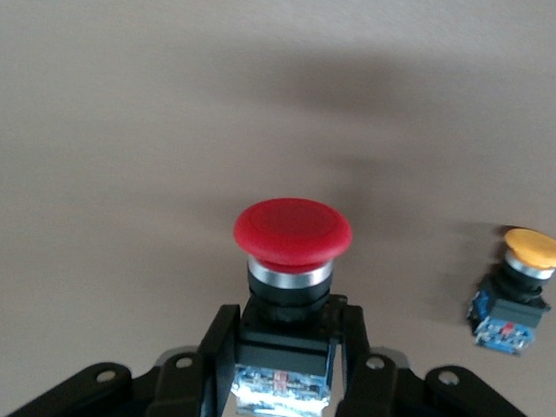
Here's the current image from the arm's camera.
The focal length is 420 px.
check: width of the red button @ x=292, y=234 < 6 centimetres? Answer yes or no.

yes

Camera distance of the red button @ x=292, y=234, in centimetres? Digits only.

13.3

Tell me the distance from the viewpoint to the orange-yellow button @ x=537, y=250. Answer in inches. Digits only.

9.9

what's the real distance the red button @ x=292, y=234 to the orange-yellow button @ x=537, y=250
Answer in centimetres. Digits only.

18.5

